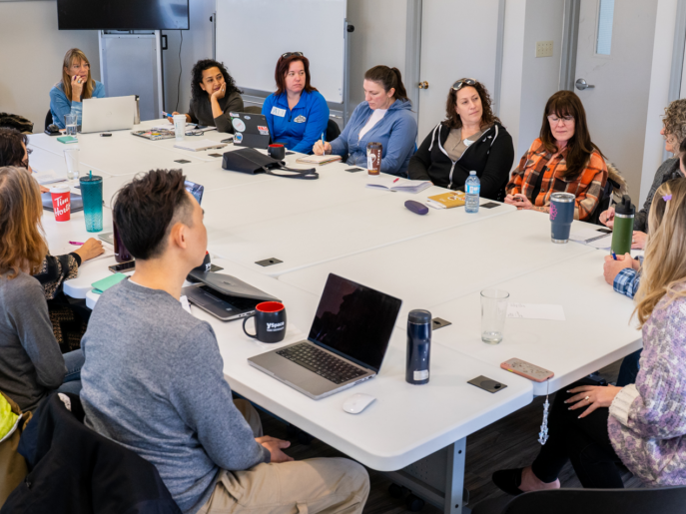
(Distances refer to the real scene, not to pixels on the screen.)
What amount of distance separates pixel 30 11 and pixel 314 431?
736 cm

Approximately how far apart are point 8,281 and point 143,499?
36.8 inches

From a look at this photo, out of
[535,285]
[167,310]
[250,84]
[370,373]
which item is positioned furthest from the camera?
[250,84]

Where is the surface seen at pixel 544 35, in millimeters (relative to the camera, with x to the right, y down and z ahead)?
(1421, -1561, 5567)

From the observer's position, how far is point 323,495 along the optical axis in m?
1.80

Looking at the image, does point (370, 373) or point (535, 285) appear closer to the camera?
point (370, 373)

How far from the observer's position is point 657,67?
458 centimetres

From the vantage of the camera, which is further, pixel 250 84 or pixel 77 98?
pixel 250 84

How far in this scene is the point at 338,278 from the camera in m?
2.02

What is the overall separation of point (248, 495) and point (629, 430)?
2.98ft

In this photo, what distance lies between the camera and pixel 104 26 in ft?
25.3

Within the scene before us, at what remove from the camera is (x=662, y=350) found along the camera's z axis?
68.0 inches

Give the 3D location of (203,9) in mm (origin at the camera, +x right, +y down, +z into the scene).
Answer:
(-1388, -2460, 7879)

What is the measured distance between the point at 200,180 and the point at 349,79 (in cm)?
299

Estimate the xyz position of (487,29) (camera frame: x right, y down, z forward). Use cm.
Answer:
(103, -162, 564)

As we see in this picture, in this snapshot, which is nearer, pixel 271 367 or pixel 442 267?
pixel 271 367

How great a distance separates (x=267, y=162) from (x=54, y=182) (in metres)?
1.08

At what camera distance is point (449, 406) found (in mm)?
1758

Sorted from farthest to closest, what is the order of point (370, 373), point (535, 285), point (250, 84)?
point (250, 84) → point (535, 285) → point (370, 373)

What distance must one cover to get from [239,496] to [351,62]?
213 inches

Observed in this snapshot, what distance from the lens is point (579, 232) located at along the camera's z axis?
3117 millimetres

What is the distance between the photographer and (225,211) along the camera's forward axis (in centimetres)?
344

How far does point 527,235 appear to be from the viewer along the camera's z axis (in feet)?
10.1
